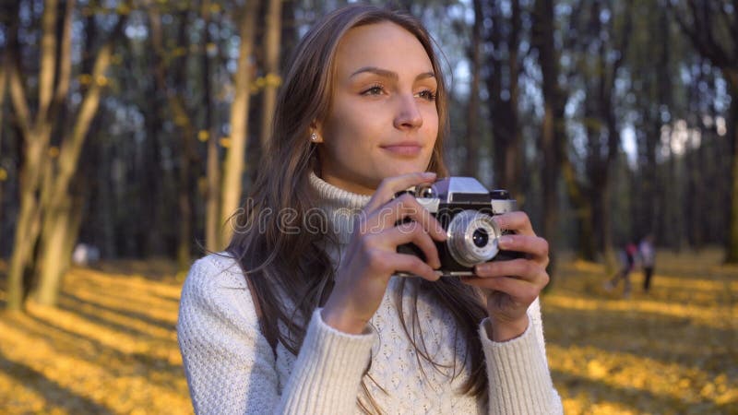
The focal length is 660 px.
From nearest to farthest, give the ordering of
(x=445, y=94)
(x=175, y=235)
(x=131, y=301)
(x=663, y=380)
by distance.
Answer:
(x=445, y=94) < (x=663, y=380) < (x=131, y=301) < (x=175, y=235)

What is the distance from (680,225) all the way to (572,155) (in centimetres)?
1471

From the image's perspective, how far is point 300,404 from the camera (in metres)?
1.44

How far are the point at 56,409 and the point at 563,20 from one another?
19761 mm

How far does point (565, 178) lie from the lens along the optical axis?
20047 millimetres

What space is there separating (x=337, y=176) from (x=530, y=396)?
0.78 metres

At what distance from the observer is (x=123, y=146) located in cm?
3959

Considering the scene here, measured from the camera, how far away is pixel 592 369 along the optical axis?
766 centimetres

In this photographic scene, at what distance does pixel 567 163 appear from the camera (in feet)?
65.3

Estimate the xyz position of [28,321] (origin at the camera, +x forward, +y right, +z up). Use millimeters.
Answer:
(10867, -5618, -1878)

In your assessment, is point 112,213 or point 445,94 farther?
point 112,213

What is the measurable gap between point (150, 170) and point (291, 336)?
29595 mm

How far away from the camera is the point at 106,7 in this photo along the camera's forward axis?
10.7 metres

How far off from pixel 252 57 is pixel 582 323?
749 cm

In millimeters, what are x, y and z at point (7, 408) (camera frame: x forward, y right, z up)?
(6520, -3571, -1984)

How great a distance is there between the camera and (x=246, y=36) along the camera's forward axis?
35.4 ft

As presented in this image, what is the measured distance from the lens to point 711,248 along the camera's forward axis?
39656 mm

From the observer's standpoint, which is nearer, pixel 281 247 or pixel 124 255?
pixel 281 247

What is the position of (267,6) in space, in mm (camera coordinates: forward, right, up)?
(10625, -1628, 3233)

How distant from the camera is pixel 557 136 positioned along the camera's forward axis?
19.1 metres

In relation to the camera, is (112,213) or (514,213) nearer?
(514,213)

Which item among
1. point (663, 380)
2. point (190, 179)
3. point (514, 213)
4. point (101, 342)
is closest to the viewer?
point (514, 213)

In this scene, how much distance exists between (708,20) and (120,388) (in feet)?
45.2
